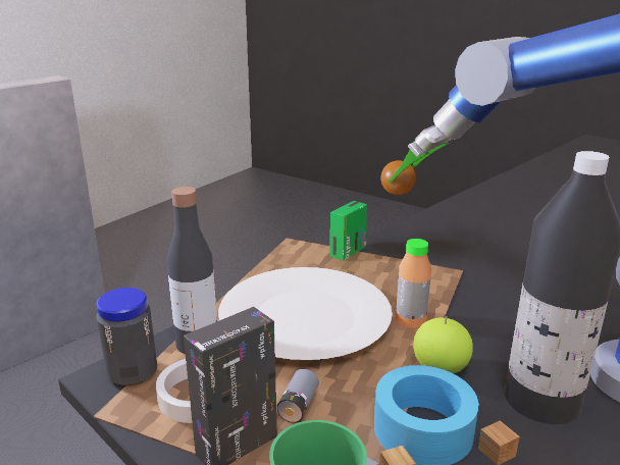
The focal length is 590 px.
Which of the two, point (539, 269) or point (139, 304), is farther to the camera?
point (139, 304)

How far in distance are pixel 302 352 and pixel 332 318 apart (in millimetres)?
108

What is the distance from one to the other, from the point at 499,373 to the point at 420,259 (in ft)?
0.595

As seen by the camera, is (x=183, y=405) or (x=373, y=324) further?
(x=373, y=324)

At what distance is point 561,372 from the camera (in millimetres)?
670

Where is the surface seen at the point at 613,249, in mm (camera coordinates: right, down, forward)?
(307, 17, 613)

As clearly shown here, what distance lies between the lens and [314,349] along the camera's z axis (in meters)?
0.809

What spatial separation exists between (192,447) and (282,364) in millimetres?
179

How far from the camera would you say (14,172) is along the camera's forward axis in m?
2.027

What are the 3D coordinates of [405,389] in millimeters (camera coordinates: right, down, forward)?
(113, 185, 705)

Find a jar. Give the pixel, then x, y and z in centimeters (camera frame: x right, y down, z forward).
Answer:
(126, 336), at (-22.3, 12.7, 71.4)

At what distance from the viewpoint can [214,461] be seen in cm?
61.7

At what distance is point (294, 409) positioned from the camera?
68.3cm

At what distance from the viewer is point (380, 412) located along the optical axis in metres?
0.652

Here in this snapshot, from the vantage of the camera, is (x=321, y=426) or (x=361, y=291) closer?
(x=321, y=426)

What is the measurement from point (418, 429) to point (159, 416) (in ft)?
0.995

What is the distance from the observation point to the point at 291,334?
85.0cm

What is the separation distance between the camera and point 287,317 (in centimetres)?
89.1
